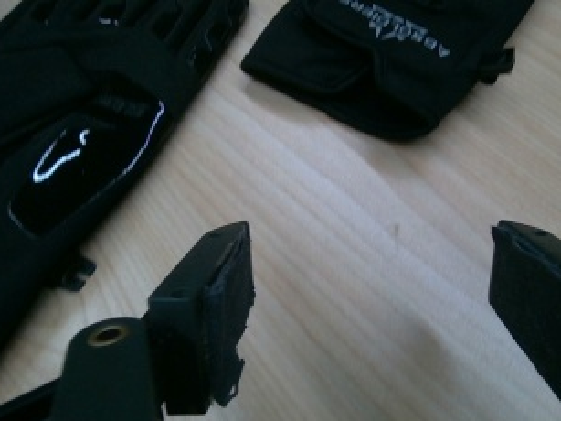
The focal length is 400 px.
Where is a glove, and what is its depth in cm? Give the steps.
Location: (382, 61)
Opposite edges: (243, 70), (508, 70)
Size in the image = 508 − 243 = 265 px
Actual size ≈ 11.3 cm
Distance = focal length × actual size ÷ size in the image = 400 × 11.3 ÷ 265 = 17.1 cm
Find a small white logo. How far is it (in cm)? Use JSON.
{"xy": [393, 28], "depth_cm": 16.7}
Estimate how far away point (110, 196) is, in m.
0.14
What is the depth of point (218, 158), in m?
0.16
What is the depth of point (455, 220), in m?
0.15
